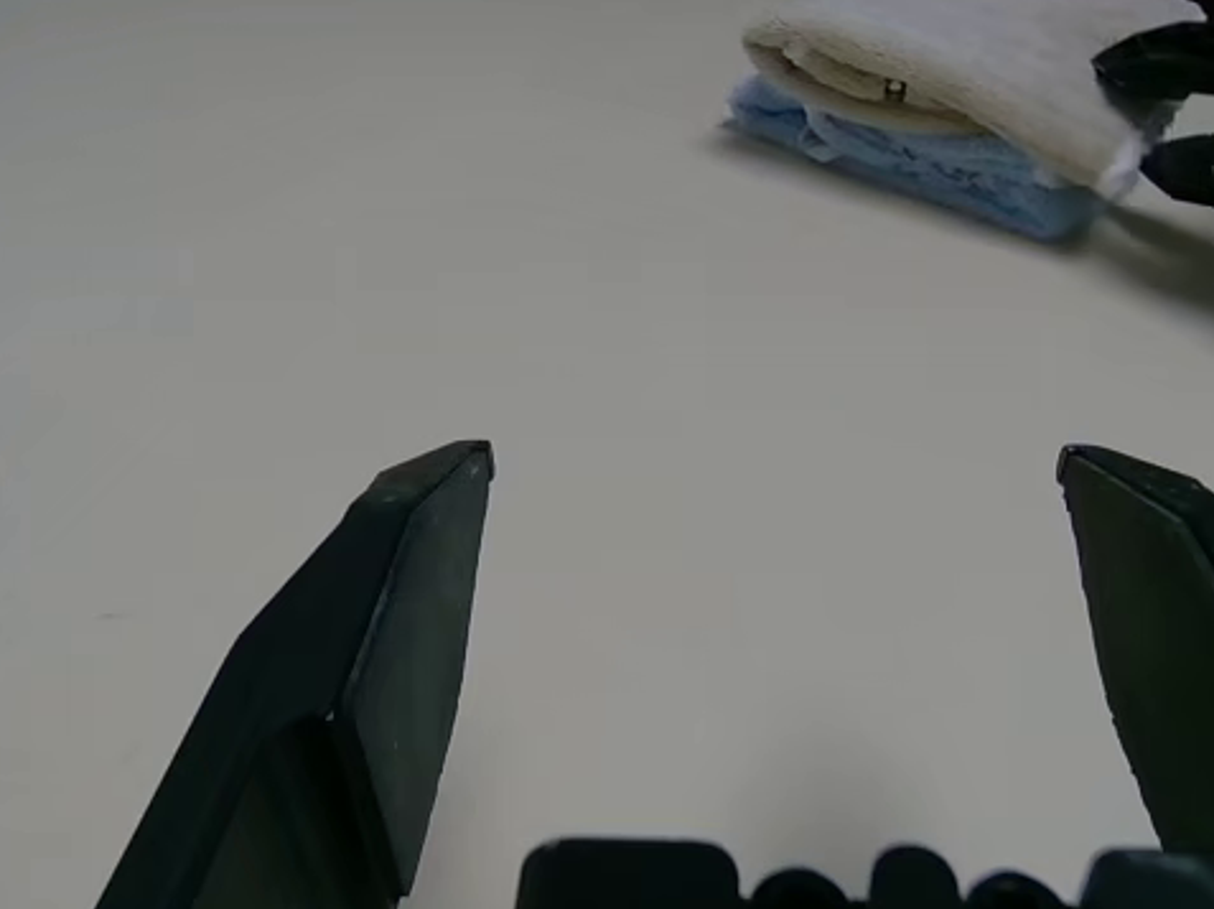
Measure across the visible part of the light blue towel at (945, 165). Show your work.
Physical size ≈ 17.5 cm
Endpoints: (735, 92), (1093, 217)
Size in the image = √((1093 - 735)² + (217 - 92)²) = 379 px
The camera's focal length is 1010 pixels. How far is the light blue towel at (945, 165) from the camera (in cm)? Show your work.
Distance from the camera = focal length · physical size / size in the image = 1010 · 17.5 / 379 = 46.6 cm
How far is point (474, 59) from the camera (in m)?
0.596
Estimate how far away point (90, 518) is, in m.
0.261
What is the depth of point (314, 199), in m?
0.427
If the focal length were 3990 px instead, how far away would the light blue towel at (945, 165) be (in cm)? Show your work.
Distance from the camera = focal length · physical size / size in the image = 3990 · 17.5 / 379 = 184.2 cm
